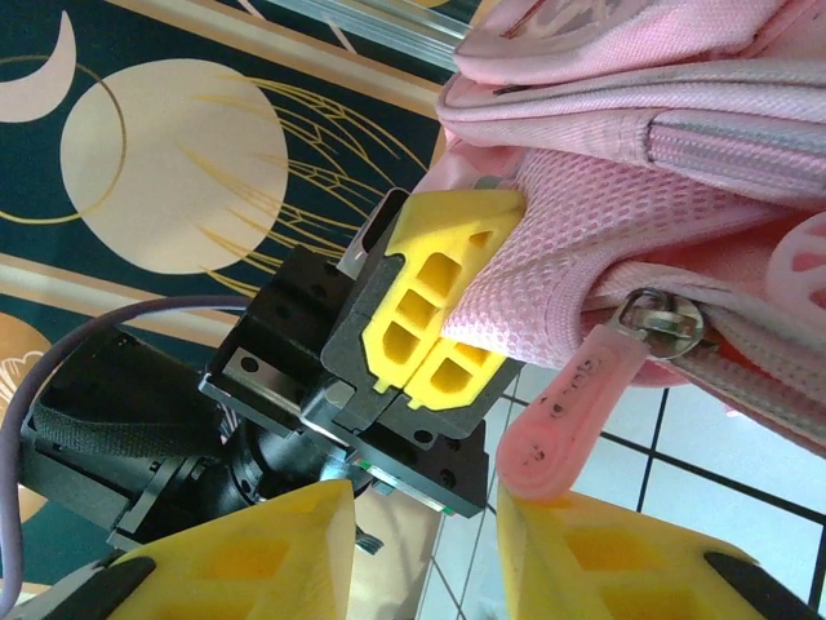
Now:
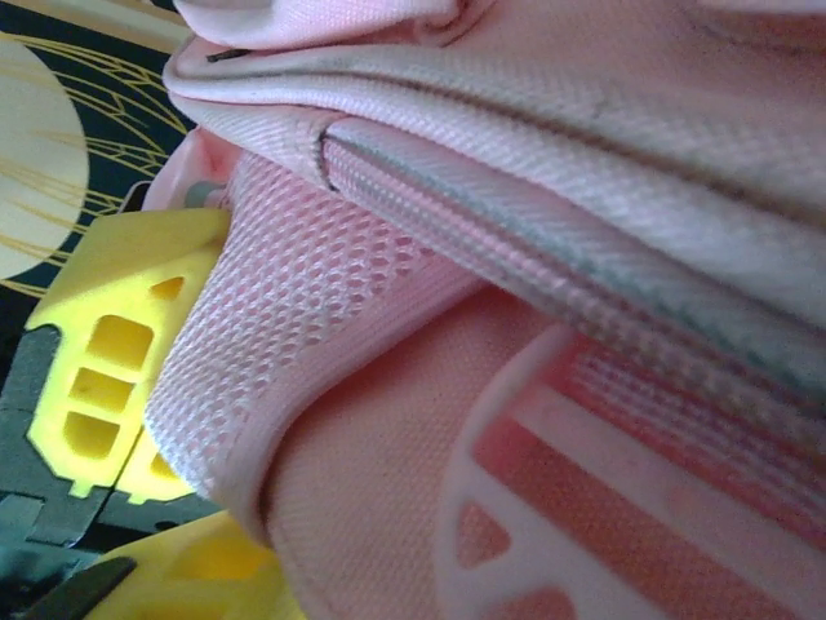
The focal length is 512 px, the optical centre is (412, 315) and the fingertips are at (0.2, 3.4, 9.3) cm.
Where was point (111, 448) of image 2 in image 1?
[409, 358]
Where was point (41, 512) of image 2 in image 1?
[351, 398]
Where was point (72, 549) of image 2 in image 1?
[357, 437]
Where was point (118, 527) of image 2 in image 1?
[388, 429]
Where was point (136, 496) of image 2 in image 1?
[414, 401]
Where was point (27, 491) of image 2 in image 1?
[348, 379]
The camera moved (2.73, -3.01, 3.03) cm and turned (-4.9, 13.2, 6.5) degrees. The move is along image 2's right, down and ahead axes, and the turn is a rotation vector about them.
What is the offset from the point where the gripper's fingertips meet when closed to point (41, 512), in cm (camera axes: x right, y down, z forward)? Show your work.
In image 1: (351, 398)
Lens distortion: small
With the camera's turn undone = (351, 398) rotated by (4.9, -13.2, -6.5) degrees = (235, 370)
Disparity in x = 235 - 41 = 194 px
Pixels from centre = 235 - 412 = -177 px
Depth = (focal length × move right - pixels from centre × move ahead) / disparity = (512 × 2.73 - (-177) × 3.03) / 194 = (1397.76 - (-536.31)) / 194 = 1934.07 / 194 = 10.0 cm
Right of the camera = (x - centre x) × depth / focal length = (41 - 412) × 10.0 / 512 = -7.2 cm
Down from the camera = (y - centre y) × depth / focal length = (512 - 315) × 10.0 / 512 = 3.8 cm
Offset = (right, down, depth) - fingertips = (-7.2, 3.8, 10.0) - (0.2, 3.4, 9.3) = (-7.4, 0.4, 0.7) cm
Is that point where the fingertips would close? no
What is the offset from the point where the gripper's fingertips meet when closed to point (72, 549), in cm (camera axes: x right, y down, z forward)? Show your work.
In image 1: (357, 437)
Lens distortion: small
With the camera's turn undone = (357, 437) rotated by (4.9, -13.2, -6.5) degrees = (247, 409)
Disparity in x = 247 - 72 = 175 px
Pixels from centre = 247 - 412 = -165 px
Depth = (focal length × move right - pixels from centre × move ahead) / disparity = (512 × 2.73 - (-165) × 3.03) / 175 = (1397.76 - (-499.95)) / 175 = 1897.71 / 175 = 10.8 cm
Right of the camera = (x - centre x) × depth / focal length = (72 - 412) × 10.8 / 512 = -7.2 cm
Down from the camera = (y - centre y) × depth / focal length = (549 - 315) × 10.8 / 512 = 4.9 cm
Offset = (right, down, depth) - fingertips = (-7.2, 4.9, 10.8) - (0.2, 3.4, 9.3) = (-7.4, 1.5, 1.5) cm
Is that point where the fingertips would close? no
